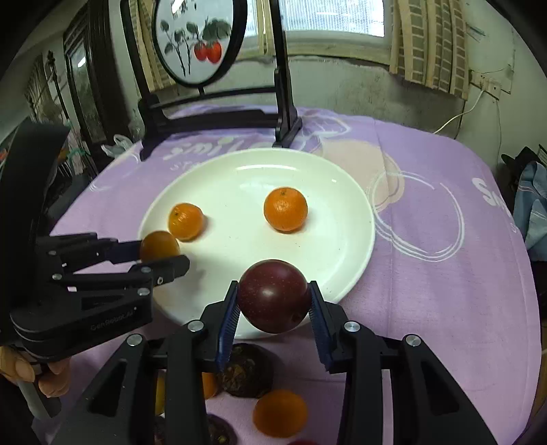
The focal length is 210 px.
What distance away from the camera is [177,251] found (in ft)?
0.54

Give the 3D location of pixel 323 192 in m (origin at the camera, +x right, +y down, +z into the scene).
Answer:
(0.058, -0.049, 0.246)

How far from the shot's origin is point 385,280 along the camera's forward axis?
174mm

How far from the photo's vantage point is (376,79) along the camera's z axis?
2.070 feet

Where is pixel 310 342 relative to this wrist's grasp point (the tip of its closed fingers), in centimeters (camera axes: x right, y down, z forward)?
(2.8, 5.2, 2.4)

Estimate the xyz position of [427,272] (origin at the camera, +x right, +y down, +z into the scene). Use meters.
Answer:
(0.153, 0.039, 0.168)

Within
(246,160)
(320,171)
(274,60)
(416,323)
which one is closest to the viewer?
(416,323)

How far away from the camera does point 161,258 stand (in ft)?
0.46

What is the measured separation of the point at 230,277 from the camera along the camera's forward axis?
0.633 feet

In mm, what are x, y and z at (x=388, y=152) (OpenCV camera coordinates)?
(186, -132, 291)

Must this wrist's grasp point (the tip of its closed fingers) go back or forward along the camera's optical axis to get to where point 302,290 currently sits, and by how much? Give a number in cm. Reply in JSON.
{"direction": "back", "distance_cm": 3.4}

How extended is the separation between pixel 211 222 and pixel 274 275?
16.7 centimetres

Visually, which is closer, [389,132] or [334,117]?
[389,132]

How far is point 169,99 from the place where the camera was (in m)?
0.97

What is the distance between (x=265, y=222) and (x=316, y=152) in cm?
16.2

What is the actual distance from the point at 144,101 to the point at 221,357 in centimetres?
53.8

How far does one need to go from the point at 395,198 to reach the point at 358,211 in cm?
7.2

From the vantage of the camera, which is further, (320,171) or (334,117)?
(334,117)

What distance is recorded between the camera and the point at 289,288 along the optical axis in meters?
0.09

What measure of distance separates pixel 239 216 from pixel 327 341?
19.4cm

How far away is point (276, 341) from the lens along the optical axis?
0.515 feet

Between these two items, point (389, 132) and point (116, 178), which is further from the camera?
point (116, 178)

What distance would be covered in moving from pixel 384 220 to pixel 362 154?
0.13 m

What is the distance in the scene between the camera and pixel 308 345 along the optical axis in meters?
0.15

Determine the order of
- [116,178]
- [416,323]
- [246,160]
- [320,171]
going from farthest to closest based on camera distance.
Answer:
1. [116,178]
2. [246,160]
3. [320,171]
4. [416,323]

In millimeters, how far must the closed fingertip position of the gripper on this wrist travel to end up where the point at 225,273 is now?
83

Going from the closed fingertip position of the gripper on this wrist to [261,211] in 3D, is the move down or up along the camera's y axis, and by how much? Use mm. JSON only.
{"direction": "up", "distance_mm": 62}
